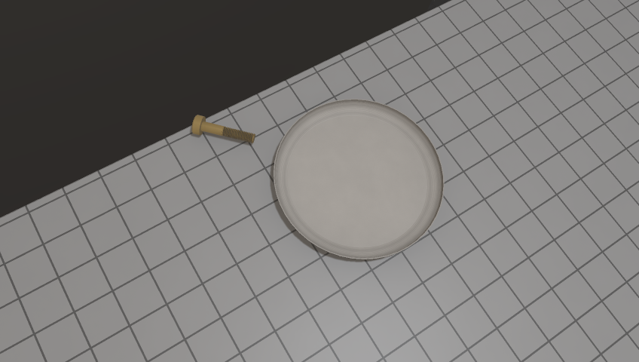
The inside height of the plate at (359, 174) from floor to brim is 0.014 meters.
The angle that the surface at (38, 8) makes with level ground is 90 degrees.
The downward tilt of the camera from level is 68 degrees.
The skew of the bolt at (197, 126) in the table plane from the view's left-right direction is 13 degrees.
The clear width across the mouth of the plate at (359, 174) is 0.195 meters.
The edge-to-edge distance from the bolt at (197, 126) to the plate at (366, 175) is 0.031 meters.
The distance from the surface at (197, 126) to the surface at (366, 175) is 0.203 meters.
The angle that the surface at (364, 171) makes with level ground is 0 degrees.
